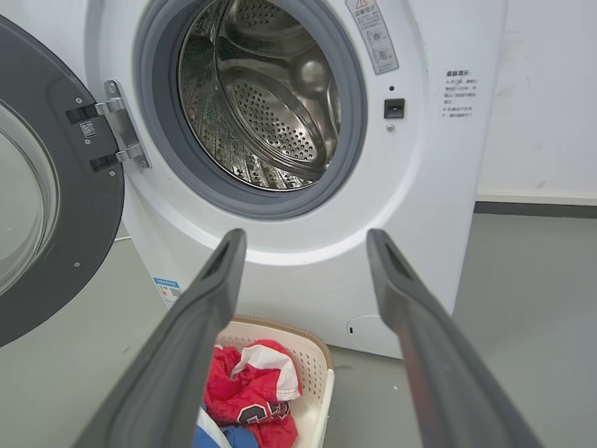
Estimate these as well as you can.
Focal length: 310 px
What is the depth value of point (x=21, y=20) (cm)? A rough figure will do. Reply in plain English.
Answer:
Measured from the camera, point (x=21, y=20) is 41 cm away.
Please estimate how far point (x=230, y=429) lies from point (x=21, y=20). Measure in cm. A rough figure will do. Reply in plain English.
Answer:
The estimated distance from point (x=21, y=20) to point (x=230, y=429) is 67 cm.
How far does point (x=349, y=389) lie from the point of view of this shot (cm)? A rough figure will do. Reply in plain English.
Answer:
Point (x=349, y=389) lies at roughly 57 cm from the camera.
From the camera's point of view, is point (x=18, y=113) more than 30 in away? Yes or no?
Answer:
no
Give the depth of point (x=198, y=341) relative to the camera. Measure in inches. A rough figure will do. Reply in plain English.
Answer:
The depth of point (x=198, y=341) is 3 in.
